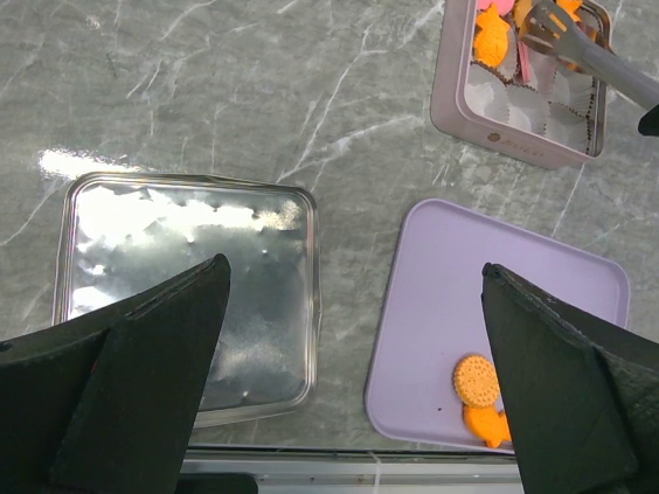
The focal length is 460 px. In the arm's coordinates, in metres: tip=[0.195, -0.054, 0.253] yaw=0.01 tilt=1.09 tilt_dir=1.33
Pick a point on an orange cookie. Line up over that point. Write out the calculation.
Orange cookie: at (476, 382)
Going straight down, the gripper lands at: (237, 277)
Offset right in the picture ~ 0.218 m
Offset up in the picture ~ -0.093 m
Picture right, in the arm's axes = (cos(yaw), sin(yaw)) = (cos(0.01), sin(0.01)) = (1.000, 0.010)
Picture up, in the arm's axes = (-sin(yaw), cos(yaw)) = (-0.010, 1.000)
Move = offset right * picture right + offset up * picture up = 0.218 * (1.000, 0.010) + (-0.093) * (-0.010, 1.000) = (0.219, -0.091) m
Target = tip + move = (0.195, -0.054) + (0.219, -0.091) = (0.414, -0.145) m
Length of the move = sqrt(0.219**2 + (-0.091)**2) = 0.237 m
Lined up to begin with (within 0.02 m)? 0.237 >= 0.02, so no
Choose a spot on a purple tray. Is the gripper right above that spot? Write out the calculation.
Purple tray: at (432, 327)
Going straight down, the gripper lands at: (237, 277)
Offset right in the picture ~ 0.182 m
Offset up in the picture ~ -0.044 m
Picture right, in the arm's axes = (cos(yaw), sin(yaw)) = (cos(0.01), sin(0.01)) = (1.000, 0.010)
Picture up, in the arm's axes = (-sin(yaw), cos(yaw)) = (-0.010, 1.000)
Move = offset right * picture right + offset up * picture up = 0.182 * (1.000, 0.010) + (-0.044) * (-0.010, 1.000) = (0.182, -0.042) m
Target = tip + move = (0.195, -0.054) + (0.182, -0.042) = (0.377, -0.096) m
Length of the move = sqrt(0.182**2 + (-0.042)**2) = 0.187 m
Lined up (within 0.02 m)? 0.187 >= 0.02, so no
